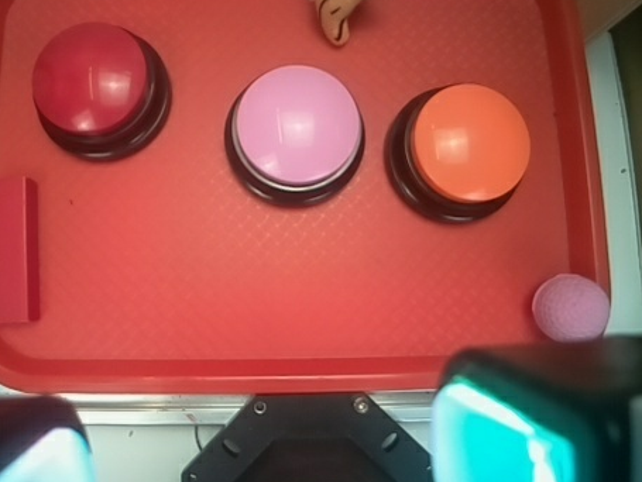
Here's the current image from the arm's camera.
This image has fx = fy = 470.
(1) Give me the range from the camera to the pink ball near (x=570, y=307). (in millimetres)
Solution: About 286 millimetres from the camera.
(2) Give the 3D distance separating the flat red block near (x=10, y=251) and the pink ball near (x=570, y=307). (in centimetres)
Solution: Best guess: 33.8 centimetres.
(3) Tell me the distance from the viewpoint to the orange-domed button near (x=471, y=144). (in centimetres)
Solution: Its depth is about 27.6 centimetres.
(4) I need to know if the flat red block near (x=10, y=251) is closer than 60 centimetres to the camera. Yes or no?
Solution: yes
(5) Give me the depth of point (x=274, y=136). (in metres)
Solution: I'd estimate 0.266 metres.
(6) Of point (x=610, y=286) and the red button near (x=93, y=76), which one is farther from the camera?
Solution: point (x=610, y=286)
